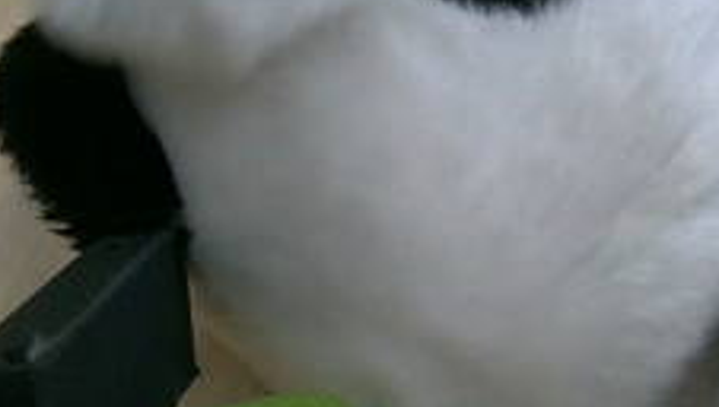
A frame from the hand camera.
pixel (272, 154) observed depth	80 millimeters
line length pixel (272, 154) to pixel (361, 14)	19 millimeters
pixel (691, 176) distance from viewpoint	77 millimeters
